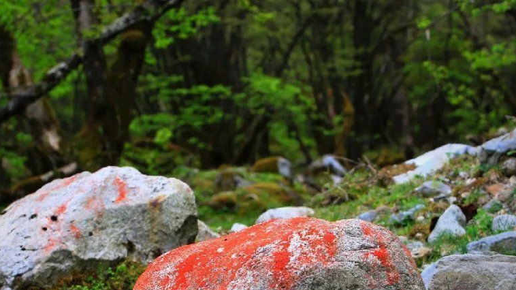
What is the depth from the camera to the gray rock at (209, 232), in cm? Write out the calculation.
Opposite edges: (196, 235), (220, 235)
True span parallel to the image plane ≈ 28.7 cm
Apparent span = 220 - 196 = 24 px
Focal length ≈ 630 px
Depth = focal length × true span / apparent span = 630 × 28.7 / 24 = 753.4 cm
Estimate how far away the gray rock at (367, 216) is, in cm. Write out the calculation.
Opposite edges: (358, 215), (375, 219)
True span parallel to the image plane ≈ 24.9 cm
Apparent span = √((375 - 358)² + (219 - 215)²) = 17 px
Depth = focal length × true span / apparent span = 630 × 24.9 / 17 = 922.8 cm
